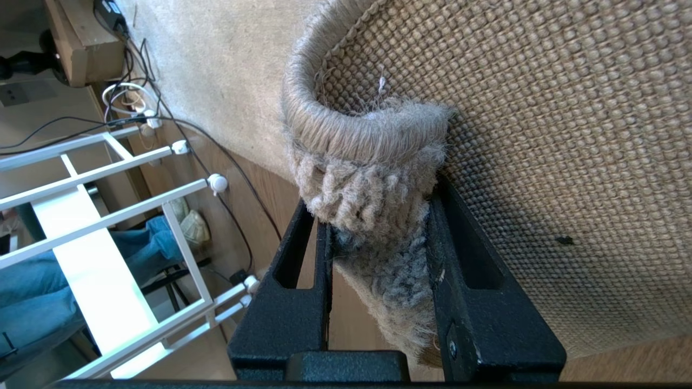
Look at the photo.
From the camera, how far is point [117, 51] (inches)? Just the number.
45.8
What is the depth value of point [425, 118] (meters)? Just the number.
0.119
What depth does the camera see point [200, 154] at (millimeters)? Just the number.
1031
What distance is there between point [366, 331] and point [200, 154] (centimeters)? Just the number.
69.5
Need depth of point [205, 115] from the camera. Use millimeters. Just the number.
821
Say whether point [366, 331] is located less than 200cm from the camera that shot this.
Yes
